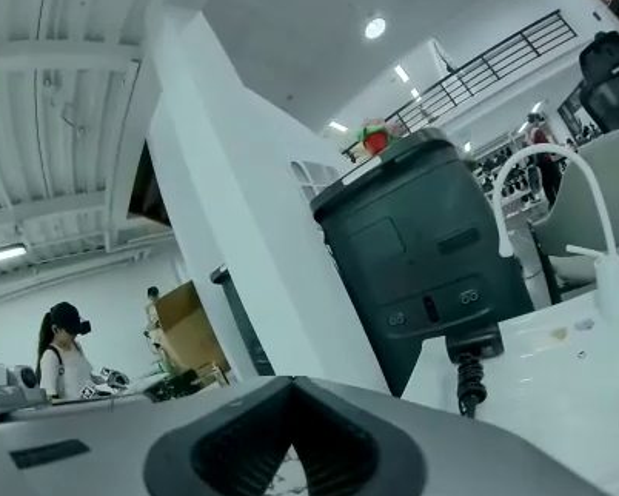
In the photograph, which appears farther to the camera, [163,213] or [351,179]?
[163,213]

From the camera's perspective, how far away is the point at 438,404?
36.0 cm

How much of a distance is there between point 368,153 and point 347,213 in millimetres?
206

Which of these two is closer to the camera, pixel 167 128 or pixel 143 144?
pixel 167 128

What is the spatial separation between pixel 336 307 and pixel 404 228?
313 millimetres

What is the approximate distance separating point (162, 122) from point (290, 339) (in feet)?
5.96

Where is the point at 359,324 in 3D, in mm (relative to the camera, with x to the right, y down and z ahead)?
(166, 250, 734)

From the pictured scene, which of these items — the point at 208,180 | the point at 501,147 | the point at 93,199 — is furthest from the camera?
the point at 501,147

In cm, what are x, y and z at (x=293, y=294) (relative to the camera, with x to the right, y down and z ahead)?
(-4.1, 12.1, 58.7)

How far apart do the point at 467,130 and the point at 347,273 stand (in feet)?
20.09

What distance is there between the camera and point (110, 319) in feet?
9.39

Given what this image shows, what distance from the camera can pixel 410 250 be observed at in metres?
0.68

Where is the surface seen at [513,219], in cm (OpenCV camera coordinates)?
(410.8, -61.5, 386.3)

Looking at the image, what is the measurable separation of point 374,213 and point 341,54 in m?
5.89

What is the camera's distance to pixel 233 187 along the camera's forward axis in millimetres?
619

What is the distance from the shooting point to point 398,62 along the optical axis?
16.075ft

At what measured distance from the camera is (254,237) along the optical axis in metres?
0.61

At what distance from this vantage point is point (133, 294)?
3262 mm

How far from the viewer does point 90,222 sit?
2.38 meters

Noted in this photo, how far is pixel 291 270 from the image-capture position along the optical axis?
2.023ft

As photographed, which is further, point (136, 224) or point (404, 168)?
point (136, 224)

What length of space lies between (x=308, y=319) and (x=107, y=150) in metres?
2.40

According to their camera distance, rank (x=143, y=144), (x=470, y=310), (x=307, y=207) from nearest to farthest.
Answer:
(x=470, y=310)
(x=307, y=207)
(x=143, y=144)
